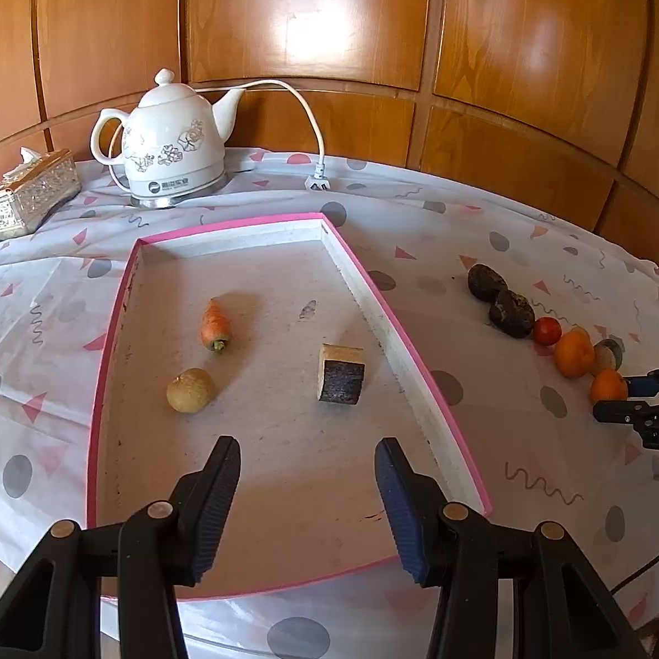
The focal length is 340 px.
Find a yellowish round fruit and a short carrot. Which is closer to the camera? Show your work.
Yellowish round fruit: at (190, 392), depth ≈ 18.7 cm
Short carrot: at (214, 325), depth ≈ 22.4 cm
Depths: 18.7 < 22.4
Closer: yellowish round fruit
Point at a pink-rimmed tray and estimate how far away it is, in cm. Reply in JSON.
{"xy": [307, 517], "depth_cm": 16.1}
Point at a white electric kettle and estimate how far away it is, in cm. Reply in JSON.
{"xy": [174, 134], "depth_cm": 34.9}
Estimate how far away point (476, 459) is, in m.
0.19
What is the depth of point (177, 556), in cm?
6.3
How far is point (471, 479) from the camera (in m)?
0.15
